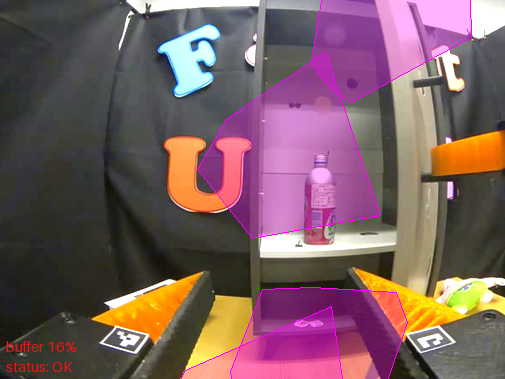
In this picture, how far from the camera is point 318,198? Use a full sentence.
The range from the camera to point 318,198 is 47.2 centimeters.
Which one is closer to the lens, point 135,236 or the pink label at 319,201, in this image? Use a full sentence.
Comparing how far point 135,236 and the pink label at 319,201 are from the camera, the nearer is the pink label at 319,201.
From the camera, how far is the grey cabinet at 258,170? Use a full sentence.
The camera is separated from the grey cabinet at 258,170 by 44.6 centimeters.
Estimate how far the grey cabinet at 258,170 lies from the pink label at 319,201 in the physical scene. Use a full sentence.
The segment joining the pink label at 319,201 and the grey cabinet at 258,170 has a length of 12.8 centimeters.
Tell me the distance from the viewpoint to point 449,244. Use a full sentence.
The depth at point 449,244 is 85.5 centimeters.
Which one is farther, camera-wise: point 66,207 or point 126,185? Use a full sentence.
Between point 66,207 and point 126,185, the more distant from the lens is point 126,185.
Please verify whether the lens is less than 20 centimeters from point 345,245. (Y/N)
N
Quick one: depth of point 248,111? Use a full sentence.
The camera is separated from point 248,111 by 89.1 centimeters.
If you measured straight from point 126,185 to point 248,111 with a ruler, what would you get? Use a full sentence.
Taking depth into account, point 126,185 and point 248,111 are 53.3 centimeters apart.
